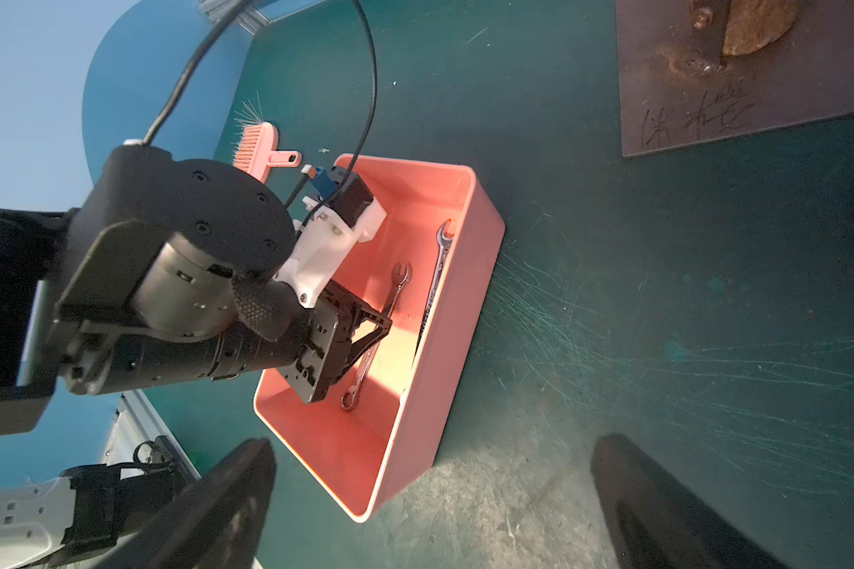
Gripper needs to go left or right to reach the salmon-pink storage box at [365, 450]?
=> Left.
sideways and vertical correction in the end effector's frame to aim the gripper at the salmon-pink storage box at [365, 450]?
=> Left: 2.0 inches / down: 6.8 inches.
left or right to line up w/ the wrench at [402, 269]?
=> Left.
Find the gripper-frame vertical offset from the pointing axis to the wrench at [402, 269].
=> Down: 2.6 inches.
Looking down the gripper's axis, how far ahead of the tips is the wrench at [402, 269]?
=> 10.1 inches.
